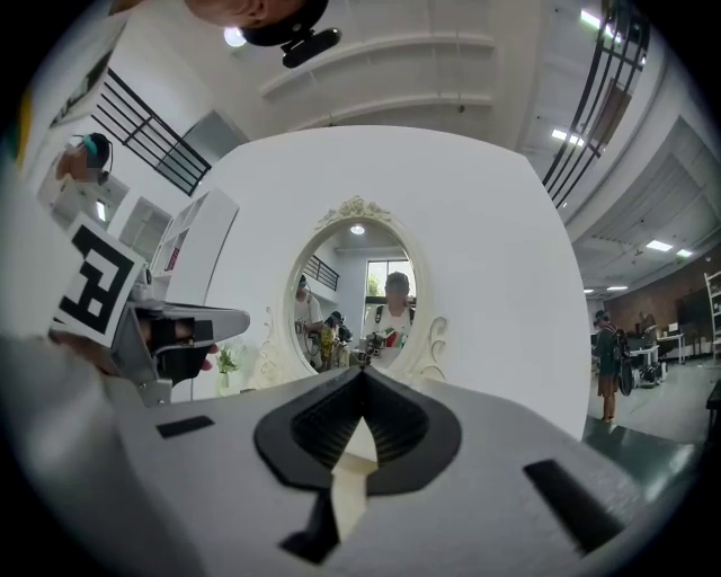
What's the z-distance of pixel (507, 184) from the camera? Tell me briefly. Somewhere near 54.9 cm.
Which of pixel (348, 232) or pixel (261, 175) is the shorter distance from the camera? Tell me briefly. Pixel (348, 232), by the look of it.
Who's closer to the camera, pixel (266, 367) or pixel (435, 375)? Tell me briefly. Pixel (435, 375) is closest.
